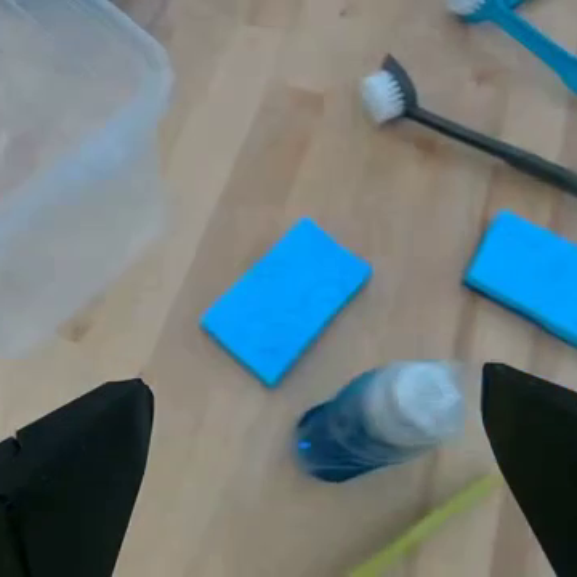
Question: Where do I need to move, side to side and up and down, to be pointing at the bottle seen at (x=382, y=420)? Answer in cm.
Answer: The offset is 3.0 centimetres right and 4.6 centimetres down.

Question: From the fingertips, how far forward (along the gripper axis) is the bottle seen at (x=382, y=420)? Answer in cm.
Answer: Still 5.6 centimetres.

